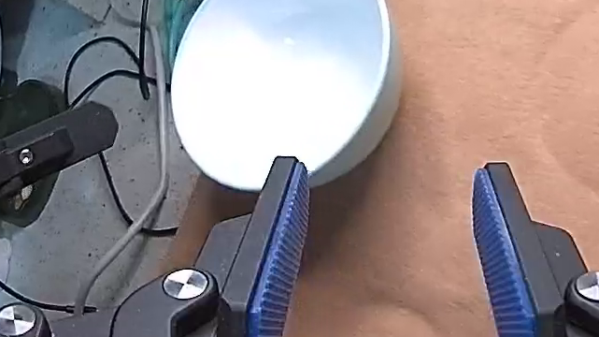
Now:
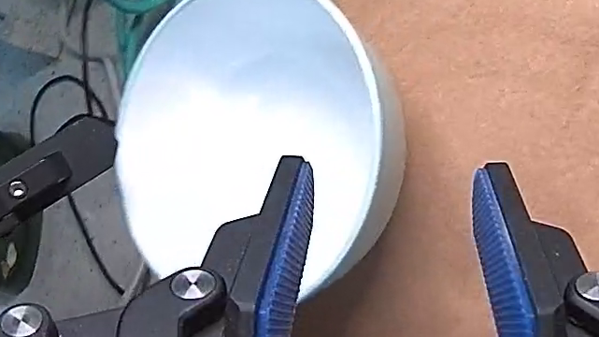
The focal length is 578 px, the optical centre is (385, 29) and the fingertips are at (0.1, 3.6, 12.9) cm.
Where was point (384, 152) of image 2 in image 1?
[384, 87]
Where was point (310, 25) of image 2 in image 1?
out of view
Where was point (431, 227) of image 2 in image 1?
[413, 158]
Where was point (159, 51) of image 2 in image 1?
[216, 4]
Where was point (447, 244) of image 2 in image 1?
[424, 172]
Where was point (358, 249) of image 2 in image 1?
[349, 158]
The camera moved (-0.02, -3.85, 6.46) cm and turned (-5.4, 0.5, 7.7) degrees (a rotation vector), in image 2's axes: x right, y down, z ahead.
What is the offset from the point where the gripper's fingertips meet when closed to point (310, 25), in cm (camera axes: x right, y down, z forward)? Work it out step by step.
In image 1: out of view, so can't triangulate
Depth ≈ 18.1 cm
Right of the camera = (x − centre x) × depth / focal length = (310 − 385) × 18.1 / 578 = -2.3 cm
Down from the camera = (y − centre y) × depth / focal length = (25 − 29) × 18.1 / 578 = -0.1 cm
From the fingertips = (right, down, depth) − fingertips = (-2.3, -0.1, 18.1) − (0.1, 3.6, 12.9) = (-2.4, -3.7, 5.2) cm
Between the fingers? no
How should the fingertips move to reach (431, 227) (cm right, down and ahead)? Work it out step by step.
In image 1: (413, 158)
Lens distortion: small
With the camera's turn undone = (413, 158) rotated by (5.4, -0.5, -7.7) degrees = (421, 97)
Disparity in y = 97 − 227 = -130 px
Pixels from centre = 97 − 29 = 68 px
Depth = (focal length × move down − pixels from centre × move ahead) / disparity = (578 × (-3.85) − 68 × 6.46) / (-130) = (-2225.3 − 439.28) / (-130) = -2664.58 / (-130) = 20.5 cm
Right of the camera ≈ 1.7 cm
Down from the camera ≈ 7.4 cm
From the fingertips = (right, down, depth) − fingertips = (1.7, 7.4, 20.5) − (0.1, 3.6, 12.9) = (1.6, 3.8, 7.6) cm
Between the fingers? no
